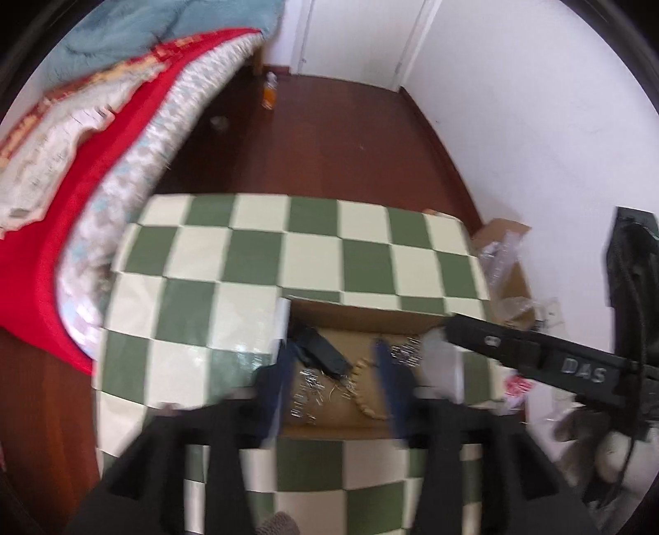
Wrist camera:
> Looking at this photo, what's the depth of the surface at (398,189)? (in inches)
44 inches
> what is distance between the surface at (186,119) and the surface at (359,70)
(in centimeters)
184 centimeters
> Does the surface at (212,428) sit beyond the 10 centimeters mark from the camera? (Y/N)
N
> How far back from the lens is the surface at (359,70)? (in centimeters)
157 centimeters
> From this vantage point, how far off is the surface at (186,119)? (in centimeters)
47 centimeters
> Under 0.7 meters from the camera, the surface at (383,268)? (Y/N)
Y
